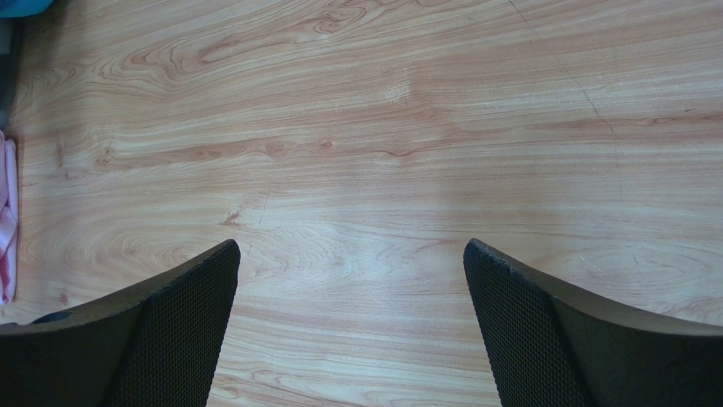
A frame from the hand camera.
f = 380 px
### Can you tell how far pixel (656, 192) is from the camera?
about 20.7 centimeters

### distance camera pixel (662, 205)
about 20.6 centimeters

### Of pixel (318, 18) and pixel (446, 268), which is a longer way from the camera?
pixel (318, 18)

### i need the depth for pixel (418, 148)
about 26.4 centimeters

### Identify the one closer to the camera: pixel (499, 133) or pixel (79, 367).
pixel (79, 367)

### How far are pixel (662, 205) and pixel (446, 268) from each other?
about 12.4 centimeters

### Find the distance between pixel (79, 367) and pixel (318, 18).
about 29.9 centimeters

